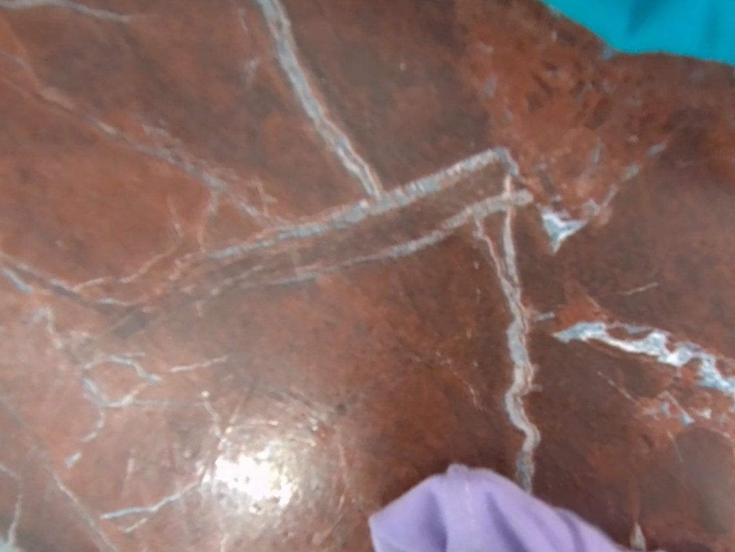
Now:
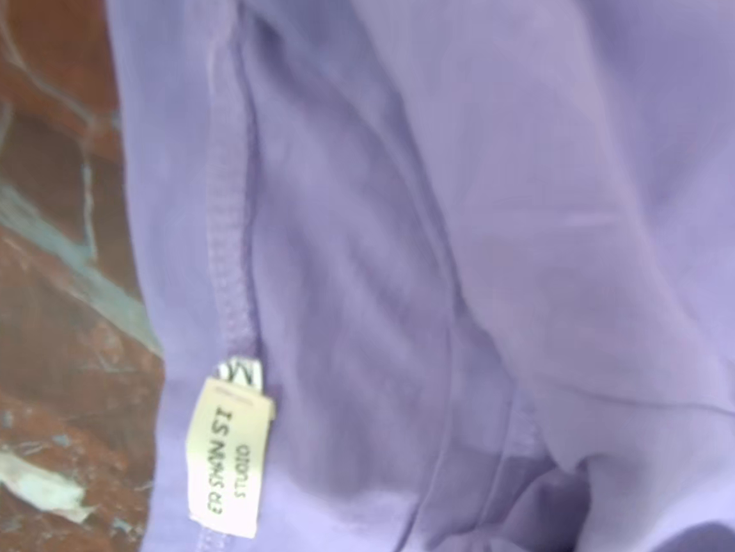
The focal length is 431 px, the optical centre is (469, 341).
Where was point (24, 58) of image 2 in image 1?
out of view
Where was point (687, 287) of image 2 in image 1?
out of view
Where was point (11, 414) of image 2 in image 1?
out of view
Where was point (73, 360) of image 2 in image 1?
out of view
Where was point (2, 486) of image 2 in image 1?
out of view
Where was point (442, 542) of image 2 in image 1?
out of view
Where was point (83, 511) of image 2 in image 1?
out of view
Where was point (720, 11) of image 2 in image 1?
out of view
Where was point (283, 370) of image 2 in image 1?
out of view
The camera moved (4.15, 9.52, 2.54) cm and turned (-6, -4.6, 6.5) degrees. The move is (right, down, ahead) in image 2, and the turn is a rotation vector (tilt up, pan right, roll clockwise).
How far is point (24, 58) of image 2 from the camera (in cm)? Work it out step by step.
Same point in image 1: out of view, so can't triangulate
Estimated depth ≈ 7.8 cm
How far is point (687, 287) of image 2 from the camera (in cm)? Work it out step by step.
Same point in image 1: out of view, so can't triangulate
Estimated depth ≈ 8.6 cm
